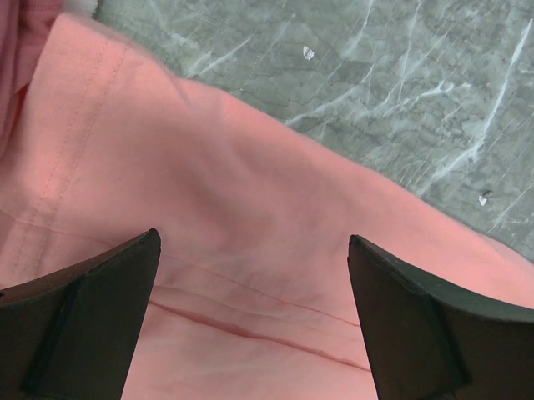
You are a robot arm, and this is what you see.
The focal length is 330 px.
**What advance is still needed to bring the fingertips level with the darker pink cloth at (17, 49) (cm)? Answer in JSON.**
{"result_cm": 2.8}

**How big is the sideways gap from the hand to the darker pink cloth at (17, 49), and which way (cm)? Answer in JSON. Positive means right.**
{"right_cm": -7.9}

